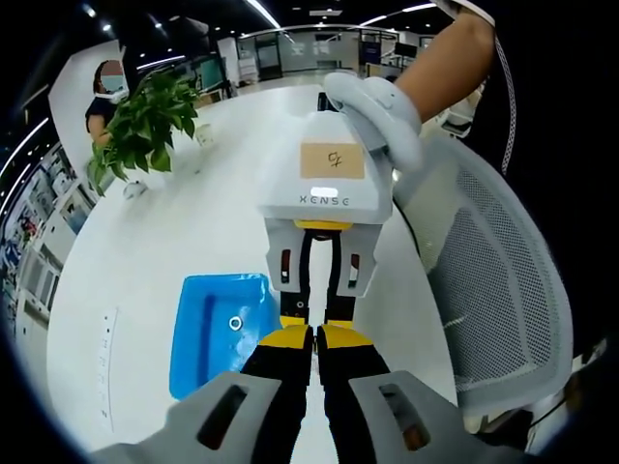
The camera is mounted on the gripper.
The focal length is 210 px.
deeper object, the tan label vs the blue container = blue container
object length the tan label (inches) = 1.0
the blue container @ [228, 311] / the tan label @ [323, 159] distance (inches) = 10.0
